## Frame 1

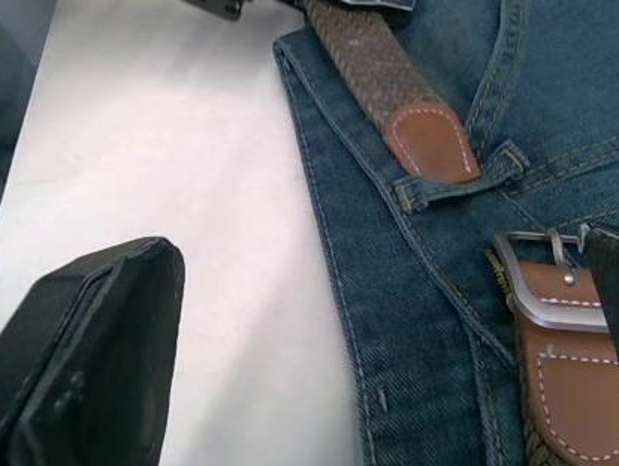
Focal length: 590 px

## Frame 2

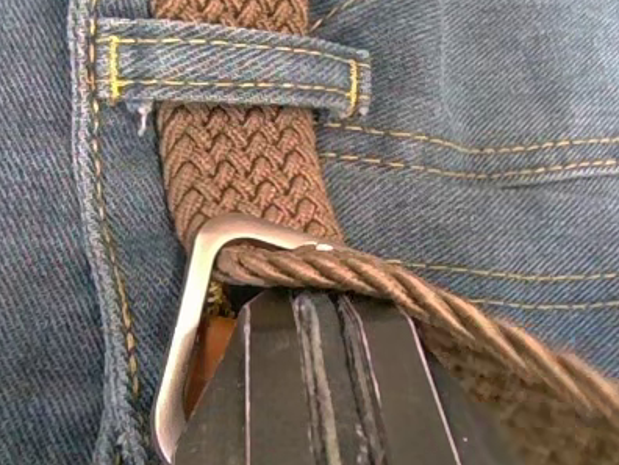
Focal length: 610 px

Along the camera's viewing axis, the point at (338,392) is 0.064 meters out.
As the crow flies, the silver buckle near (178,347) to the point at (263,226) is 0.020 meters.
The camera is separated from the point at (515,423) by 0.079 meters.
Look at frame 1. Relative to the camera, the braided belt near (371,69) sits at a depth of 0.228 meters.
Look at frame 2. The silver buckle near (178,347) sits 0.080 meters from the camera.
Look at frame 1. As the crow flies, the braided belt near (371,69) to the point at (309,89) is 0.028 meters.
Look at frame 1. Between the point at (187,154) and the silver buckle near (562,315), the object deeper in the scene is the point at (187,154).
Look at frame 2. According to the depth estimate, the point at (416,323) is 0.079 meters from the camera.
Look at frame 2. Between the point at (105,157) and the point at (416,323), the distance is 0.054 meters.
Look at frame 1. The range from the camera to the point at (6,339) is 0.066 meters.
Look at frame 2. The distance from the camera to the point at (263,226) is 0.087 meters.
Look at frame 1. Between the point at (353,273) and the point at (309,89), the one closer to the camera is the point at (353,273).
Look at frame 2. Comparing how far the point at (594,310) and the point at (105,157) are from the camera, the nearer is the point at (105,157).
